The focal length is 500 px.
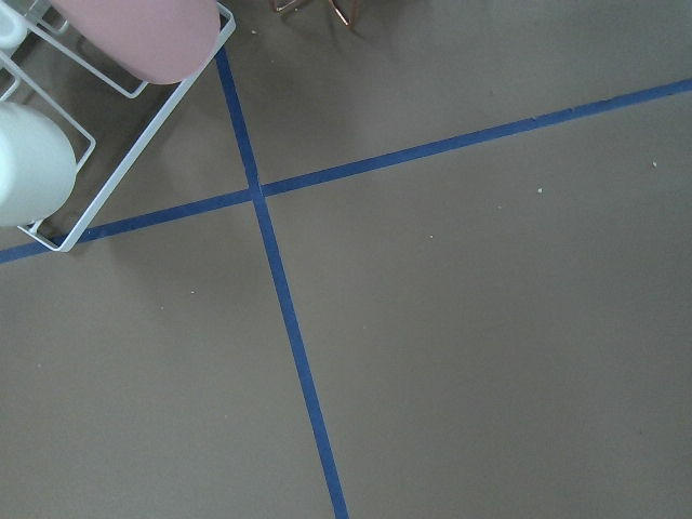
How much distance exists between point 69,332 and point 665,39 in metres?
0.538

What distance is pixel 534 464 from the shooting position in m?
0.400

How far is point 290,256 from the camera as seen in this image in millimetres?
395

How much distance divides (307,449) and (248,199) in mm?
200

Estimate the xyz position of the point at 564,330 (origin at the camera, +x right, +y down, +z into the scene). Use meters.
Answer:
(0.176, 0.055, 0.405)

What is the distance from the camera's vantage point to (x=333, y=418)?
15.42 inches

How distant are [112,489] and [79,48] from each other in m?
0.340

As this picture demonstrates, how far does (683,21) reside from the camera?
0.423 meters

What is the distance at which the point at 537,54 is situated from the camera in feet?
1.358

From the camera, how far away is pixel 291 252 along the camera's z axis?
39.5 cm

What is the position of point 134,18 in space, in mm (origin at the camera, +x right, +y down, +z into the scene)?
(-113, -130, 268)

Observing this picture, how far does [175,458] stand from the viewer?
1.258 ft

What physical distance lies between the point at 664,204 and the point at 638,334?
0.109m

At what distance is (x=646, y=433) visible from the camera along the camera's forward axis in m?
0.406

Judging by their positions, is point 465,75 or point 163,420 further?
point 465,75

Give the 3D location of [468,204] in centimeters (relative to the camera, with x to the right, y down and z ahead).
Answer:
(9.8, -4.6, 40.5)

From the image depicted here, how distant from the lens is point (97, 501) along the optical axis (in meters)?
0.379

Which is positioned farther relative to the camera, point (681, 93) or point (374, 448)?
point (681, 93)

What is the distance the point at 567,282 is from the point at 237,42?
1.072ft

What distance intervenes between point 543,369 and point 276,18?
1.157 ft
